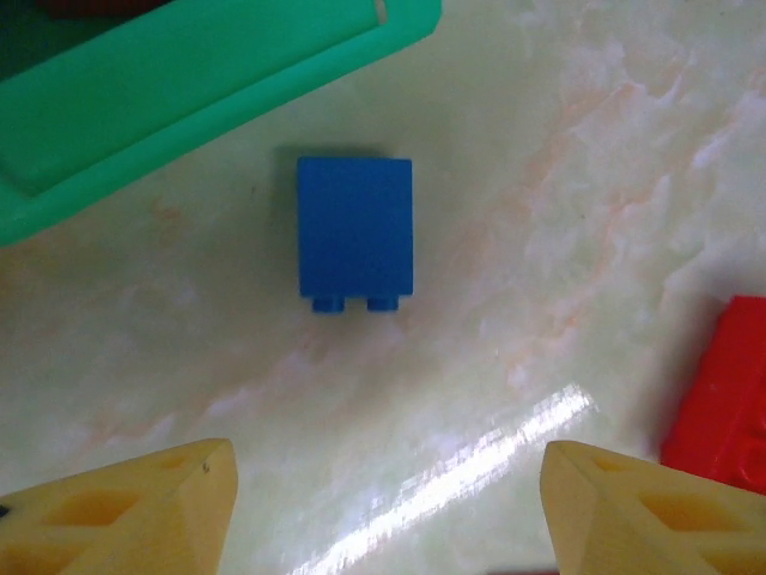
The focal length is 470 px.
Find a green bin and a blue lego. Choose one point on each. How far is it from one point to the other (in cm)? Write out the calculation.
Green bin: pixel (180, 96), depth ≈ 10.3 cm
Blue lego: pixel (354, 231), depth ≈ 13.0 cm
Gap in the image plane ≈ 4.6 cm
Depth gap = 13.0 - 10.3 = 2.7 cm
Straight-line distance = √(gap in the image plane² + depth gap²) = √(4.6² + 2.7²) = 5.3 cm
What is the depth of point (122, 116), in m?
0.100
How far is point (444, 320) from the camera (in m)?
0.149
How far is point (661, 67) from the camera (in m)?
0.155
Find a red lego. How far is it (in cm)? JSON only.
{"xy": [724, 383], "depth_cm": 14.4}
